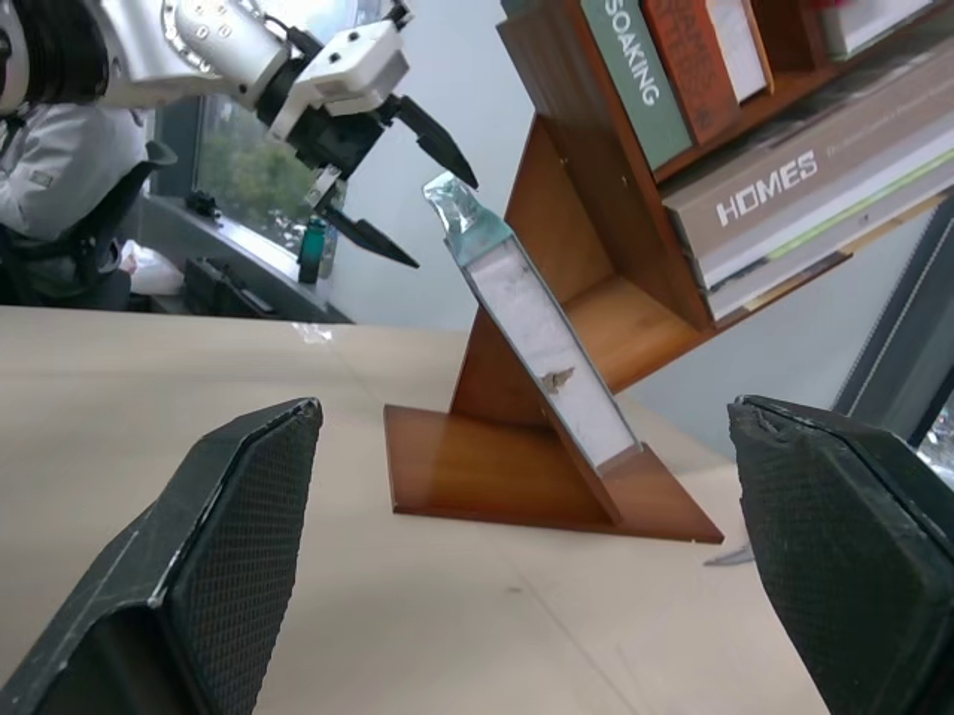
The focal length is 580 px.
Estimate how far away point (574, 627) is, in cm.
33.8
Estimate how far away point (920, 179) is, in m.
0.387
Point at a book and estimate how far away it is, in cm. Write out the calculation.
Position in the image: (617, 26)
Edges: (614, 86), (662, 67)
Size in pixels = √((662 − 614)² + (86 − 67)²) = 52 px
Real size ≈ 3.0 cm
Distance from the camera = focal length × real size ÷ size in pixels = 580 × 3.0 ÷ 52 = 33.5 cm
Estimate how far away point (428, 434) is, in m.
0.496
